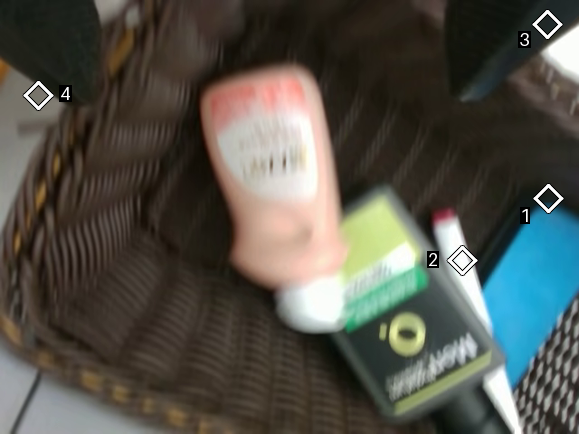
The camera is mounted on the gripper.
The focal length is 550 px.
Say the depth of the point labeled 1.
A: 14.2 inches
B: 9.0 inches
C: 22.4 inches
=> A
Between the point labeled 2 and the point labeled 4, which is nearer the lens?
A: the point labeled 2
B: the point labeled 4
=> B
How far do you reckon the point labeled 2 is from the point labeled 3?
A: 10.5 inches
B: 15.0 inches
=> A
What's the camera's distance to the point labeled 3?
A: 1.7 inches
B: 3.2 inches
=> B
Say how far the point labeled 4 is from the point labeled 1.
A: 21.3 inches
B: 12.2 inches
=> B
